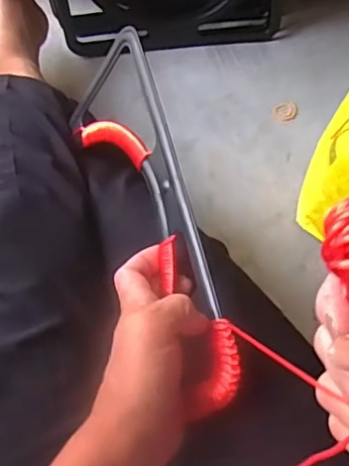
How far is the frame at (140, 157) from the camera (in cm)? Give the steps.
Edge pixels: (100, 66), (214, 412)
Real size ≈ 28.6 cm
Apparent size = √((214 - 100)² + (412 - 66)²) = 364 px
Focal length ≈ 560 px
Depth = focal length · real size / apparent size = 560 · 28.6 / 364 = 44.0 cm
